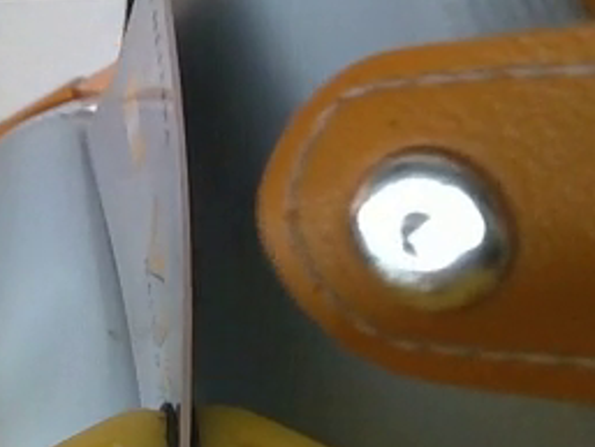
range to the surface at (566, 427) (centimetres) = 7.0
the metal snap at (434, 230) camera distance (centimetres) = 5.8
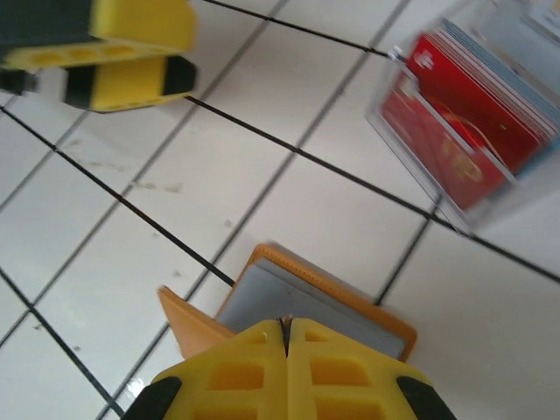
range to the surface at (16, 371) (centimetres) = 23.4
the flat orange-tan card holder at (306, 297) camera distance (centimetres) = 19.8
